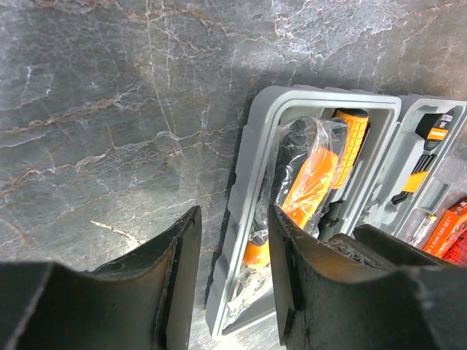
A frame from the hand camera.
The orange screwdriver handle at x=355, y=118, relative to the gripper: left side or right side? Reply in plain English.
The orange screwdriver handle at x=355, y=118 lies to the gripper's right.
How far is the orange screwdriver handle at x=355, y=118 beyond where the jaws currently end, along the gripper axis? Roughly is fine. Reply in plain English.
Along where the gripper points, the separation between its tips and the orange screwdriver handle at x=355, y=118 is 59 mm.
